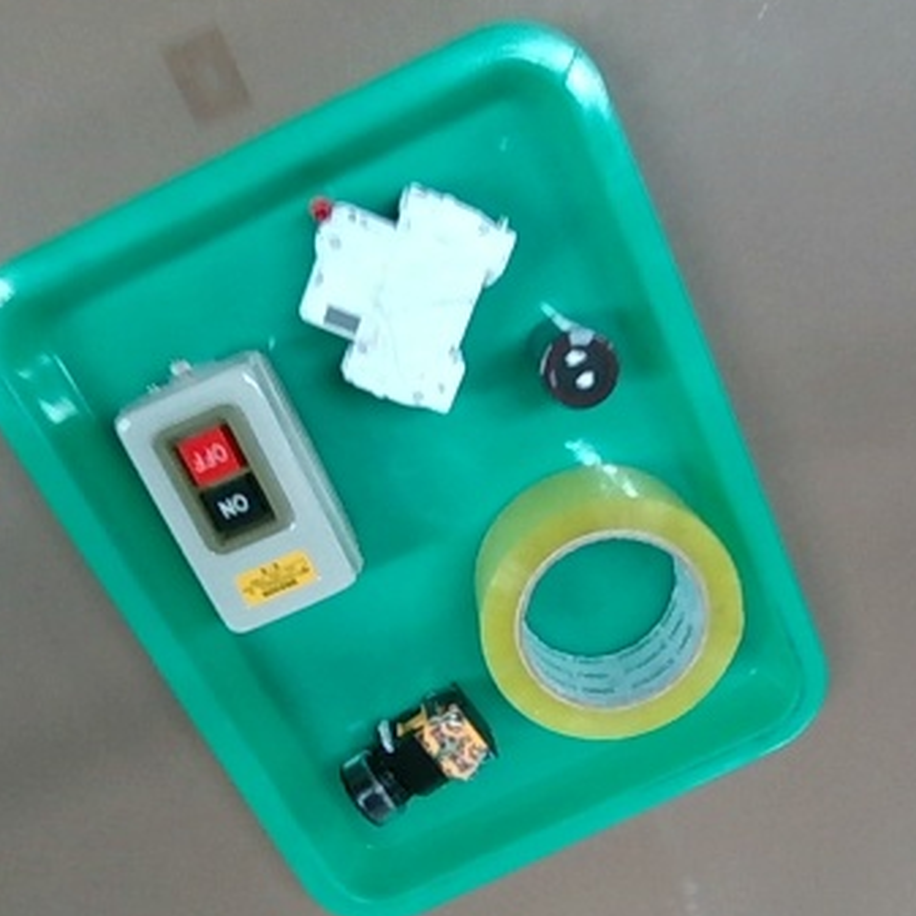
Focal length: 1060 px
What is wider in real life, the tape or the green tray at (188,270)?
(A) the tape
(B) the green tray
(B) the green tray
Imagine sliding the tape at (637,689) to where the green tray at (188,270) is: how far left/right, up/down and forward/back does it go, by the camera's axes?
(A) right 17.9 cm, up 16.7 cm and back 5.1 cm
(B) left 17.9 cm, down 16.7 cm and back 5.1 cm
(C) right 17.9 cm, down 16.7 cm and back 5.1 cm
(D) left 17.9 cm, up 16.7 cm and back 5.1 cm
(D) left 17.9 cm, up 16.7 cm and back 5.1 cm
